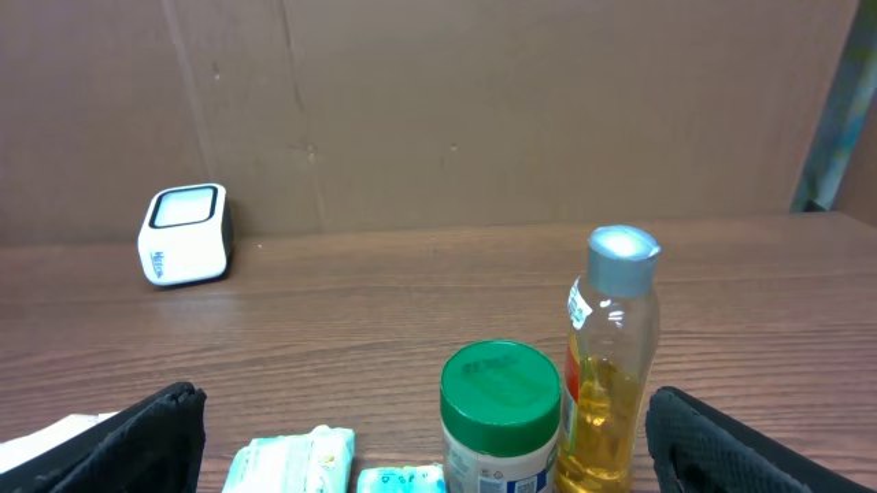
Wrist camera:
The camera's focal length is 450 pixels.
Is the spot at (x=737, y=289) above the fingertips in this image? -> Yes.
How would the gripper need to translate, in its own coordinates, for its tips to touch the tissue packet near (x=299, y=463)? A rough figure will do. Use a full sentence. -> The move that takes the tool tip to the tissue packet near (x=299, y=463), in its own frame, is 79 mm to the left, 152 mm down and 109 mm forward.
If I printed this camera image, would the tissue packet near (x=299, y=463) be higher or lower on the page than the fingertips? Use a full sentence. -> The tissue packet near (x=299, y=463) is lower in the camera image.
